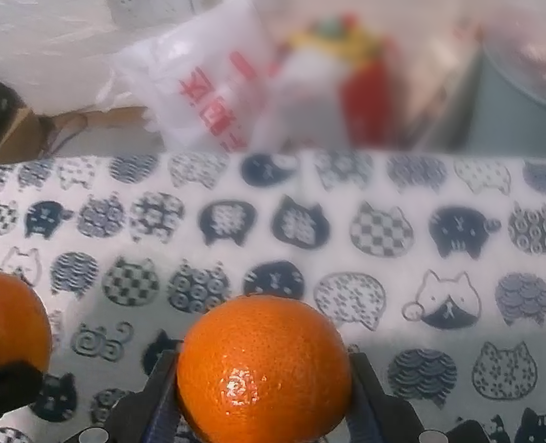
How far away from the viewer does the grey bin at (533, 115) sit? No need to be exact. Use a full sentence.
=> Relative to the camera, the grey bin at (533, 115) sits at a depth of 473 mm.
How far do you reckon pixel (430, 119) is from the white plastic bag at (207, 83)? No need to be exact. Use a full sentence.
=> The distance separating pixel (430, 119) and the white plastic bag at (207, 83) is roughly 386 mm.
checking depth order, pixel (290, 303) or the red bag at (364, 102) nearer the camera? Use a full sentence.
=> In the comparison between pixel (290, 303) and the red bag at (364, 102), the closer to the camera is pixel (290, 303).
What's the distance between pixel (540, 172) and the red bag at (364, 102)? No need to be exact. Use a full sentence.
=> The actual distance between pixel (540, 172) and the red bag at (364, 102) is close to 355 mm.
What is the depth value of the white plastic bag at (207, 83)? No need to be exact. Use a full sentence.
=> Seen from the camera, the white plastic bag at (207, 83) lies at a depth of 648 mm.
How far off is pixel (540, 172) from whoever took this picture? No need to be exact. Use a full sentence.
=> The scene depth at pixel (540, 172) is 244 mm.
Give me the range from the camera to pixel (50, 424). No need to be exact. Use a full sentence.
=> Along the camera's viewing axis, pixel (50, 424) is 206 mm out.
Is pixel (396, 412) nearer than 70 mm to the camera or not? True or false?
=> False
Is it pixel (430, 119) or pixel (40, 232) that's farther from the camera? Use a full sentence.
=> Between pixel (430, 119) and pixel (40, 232), the object deeper in the scene is pixel (430, 119).
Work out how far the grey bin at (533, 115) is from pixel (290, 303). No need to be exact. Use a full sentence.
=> A straight line from the grey bin at (533, 115) to pixel (290, 303) would be 547 mm long.
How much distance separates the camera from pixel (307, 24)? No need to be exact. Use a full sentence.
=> The distance from the camera to pixel (307, 24) is 687 mm.
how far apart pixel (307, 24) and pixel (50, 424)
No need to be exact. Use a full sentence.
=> A string stretched from pixel (307, 24) to pixel (50, 424) would measure 722 mm.
